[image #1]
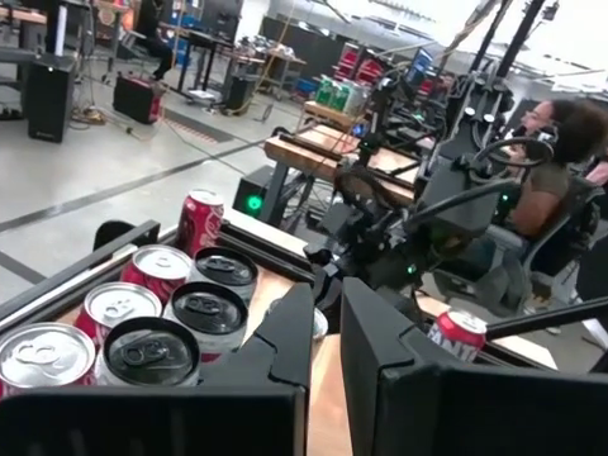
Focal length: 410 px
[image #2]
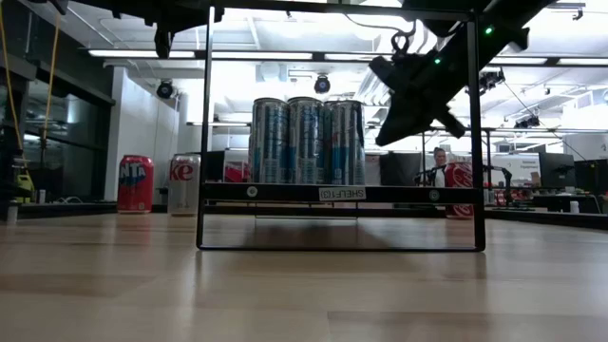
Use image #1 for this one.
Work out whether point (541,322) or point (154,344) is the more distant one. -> Point (541,322)
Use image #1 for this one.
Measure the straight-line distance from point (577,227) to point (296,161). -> Roughly 1.39 m
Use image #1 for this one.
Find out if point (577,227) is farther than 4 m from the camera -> No
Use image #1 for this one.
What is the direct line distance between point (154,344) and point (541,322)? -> Roughly 0.65 m
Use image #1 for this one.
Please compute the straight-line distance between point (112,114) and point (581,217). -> Roughly 4.30 m
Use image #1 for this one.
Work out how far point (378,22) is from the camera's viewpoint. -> Roughly 4.48 m
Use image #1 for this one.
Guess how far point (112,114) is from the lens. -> Roughly 4.36 m
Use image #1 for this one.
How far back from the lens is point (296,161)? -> Roughly 1.81 m
